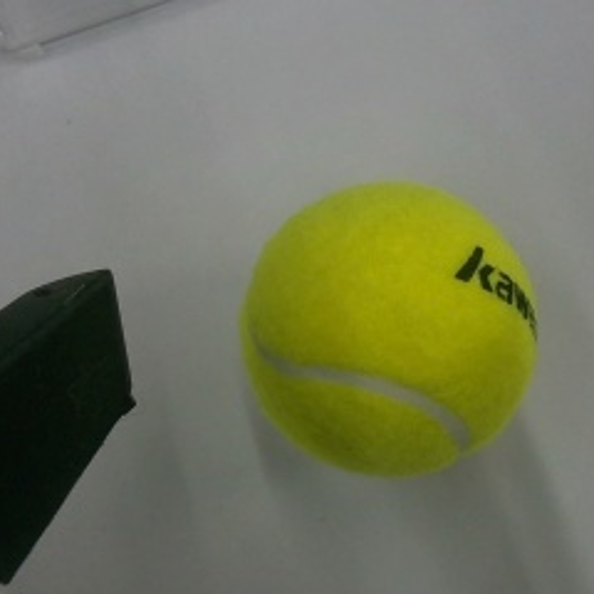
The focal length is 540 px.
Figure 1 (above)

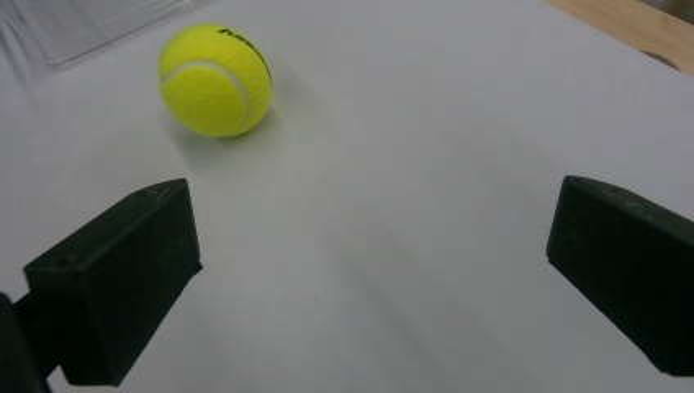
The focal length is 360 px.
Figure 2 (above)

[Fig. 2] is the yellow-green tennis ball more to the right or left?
left
